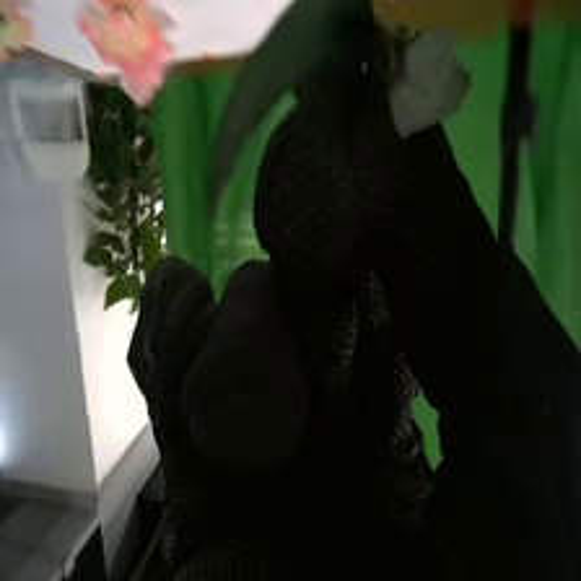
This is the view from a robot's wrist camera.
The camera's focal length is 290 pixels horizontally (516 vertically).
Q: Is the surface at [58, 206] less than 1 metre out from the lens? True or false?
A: False.
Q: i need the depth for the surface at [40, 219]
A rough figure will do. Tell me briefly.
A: The surface at [40, 219] is at a depth of 2.3 metres.
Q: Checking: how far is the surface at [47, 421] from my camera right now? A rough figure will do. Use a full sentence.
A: The image puts the surface at [47, 421] at a depth of 2.6 metres.
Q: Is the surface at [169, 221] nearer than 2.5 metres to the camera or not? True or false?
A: True.
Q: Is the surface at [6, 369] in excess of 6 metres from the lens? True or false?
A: False.
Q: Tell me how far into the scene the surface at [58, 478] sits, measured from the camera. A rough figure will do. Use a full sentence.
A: By my estimate, the surface at [58, 478] is 2.7 metres from the camera.
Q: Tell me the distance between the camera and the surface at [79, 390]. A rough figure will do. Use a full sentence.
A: In this image, the depth of the surface at [79, 390] is roughly 2.6 metres.
